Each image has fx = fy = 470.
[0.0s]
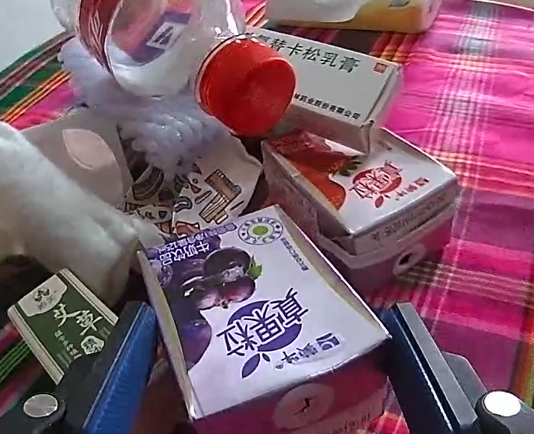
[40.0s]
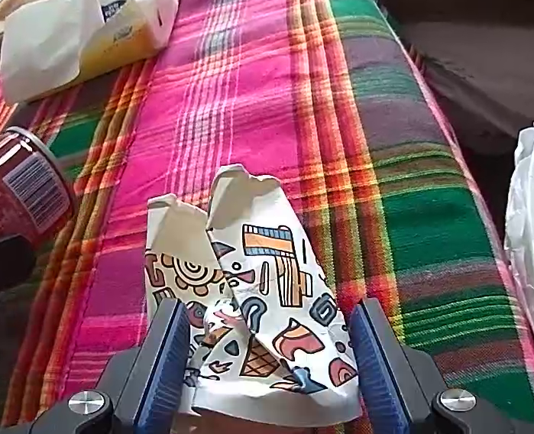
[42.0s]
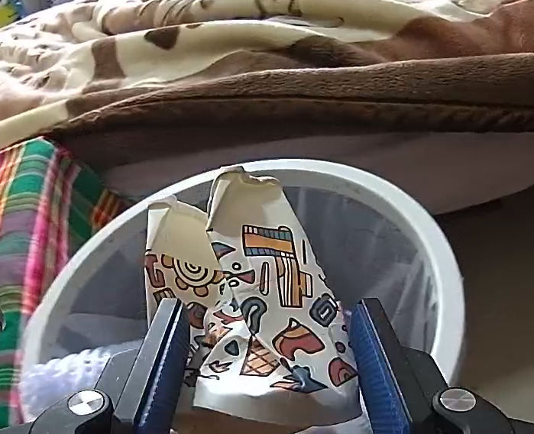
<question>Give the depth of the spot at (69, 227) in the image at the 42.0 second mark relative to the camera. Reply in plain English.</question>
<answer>41.3 cm, roughly.</answer>
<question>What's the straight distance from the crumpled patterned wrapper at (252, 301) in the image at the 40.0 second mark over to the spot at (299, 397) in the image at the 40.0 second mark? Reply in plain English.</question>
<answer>About 2.6 cm.</answer>
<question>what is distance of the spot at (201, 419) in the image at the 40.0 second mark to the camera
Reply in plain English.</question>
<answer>The camera is 10.3 cm from the spot at (201, 419) in the image at the 40.0 second mark.</answer>
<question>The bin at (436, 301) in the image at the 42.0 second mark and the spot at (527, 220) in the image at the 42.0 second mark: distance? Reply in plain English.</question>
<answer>Around 79.5 cm, point to point.</answer>
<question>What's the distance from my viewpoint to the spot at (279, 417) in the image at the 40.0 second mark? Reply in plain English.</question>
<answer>Roughly 9.4 cm.</answer>
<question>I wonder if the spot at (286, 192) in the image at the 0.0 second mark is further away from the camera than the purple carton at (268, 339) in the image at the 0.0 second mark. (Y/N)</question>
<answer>Y</answer>
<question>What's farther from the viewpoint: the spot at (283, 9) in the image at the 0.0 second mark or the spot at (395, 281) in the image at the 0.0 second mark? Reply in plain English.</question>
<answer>Looks like the spot at (283, 9) in the image at the 0.0 second mark.</answer>
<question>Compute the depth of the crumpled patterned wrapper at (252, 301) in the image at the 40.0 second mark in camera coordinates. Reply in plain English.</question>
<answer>The depth is 11.1 cm.</answer>
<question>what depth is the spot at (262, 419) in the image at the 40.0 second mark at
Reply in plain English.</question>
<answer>9.4 cm or so.</answer>
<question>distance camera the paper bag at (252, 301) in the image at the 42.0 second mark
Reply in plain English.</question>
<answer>11.1 cm from the camera.</answer>
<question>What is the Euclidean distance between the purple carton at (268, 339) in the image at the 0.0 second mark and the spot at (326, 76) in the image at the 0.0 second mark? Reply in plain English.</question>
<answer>They're about 11.6 cm apart.</answer>
